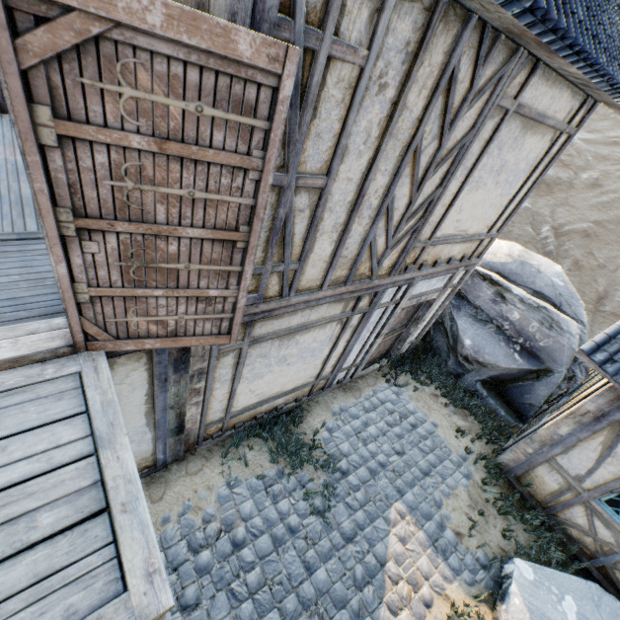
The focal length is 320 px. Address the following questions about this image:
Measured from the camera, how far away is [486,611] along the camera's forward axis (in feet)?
15.2

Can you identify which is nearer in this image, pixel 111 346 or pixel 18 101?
pixel 18 101

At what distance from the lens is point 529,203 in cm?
2970

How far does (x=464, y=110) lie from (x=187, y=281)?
10.0ft

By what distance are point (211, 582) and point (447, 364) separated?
256 inches

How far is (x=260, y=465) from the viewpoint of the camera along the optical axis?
5176mm

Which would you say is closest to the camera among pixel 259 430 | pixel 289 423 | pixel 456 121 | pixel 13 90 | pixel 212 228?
pixel 13 90

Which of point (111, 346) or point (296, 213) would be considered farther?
point (296, 213)

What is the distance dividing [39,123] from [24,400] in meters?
1.72

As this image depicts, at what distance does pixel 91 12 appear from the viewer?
124 centimetres

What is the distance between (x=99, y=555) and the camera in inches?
65.6

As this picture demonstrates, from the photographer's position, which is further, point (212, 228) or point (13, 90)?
point (212, 228)

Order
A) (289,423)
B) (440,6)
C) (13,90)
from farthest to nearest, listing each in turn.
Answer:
1. (289,423)
2. (440,6)
3. (13,90)

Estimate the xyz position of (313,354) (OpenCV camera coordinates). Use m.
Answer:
(0.05, 0.72, 5.09)

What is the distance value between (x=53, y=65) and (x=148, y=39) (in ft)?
1.32

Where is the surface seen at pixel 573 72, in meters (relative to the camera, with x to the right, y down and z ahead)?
(2.50, -2.26, 2.99)

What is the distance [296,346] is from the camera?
457 cm

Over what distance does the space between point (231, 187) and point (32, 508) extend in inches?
82.7

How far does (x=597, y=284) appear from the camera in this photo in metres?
25.2

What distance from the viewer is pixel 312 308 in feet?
13.4

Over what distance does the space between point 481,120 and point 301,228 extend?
7.44 feet

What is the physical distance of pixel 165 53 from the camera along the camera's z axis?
1388mm

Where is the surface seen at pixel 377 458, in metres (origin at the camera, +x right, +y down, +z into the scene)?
(1.25, 2.75, 5.87)
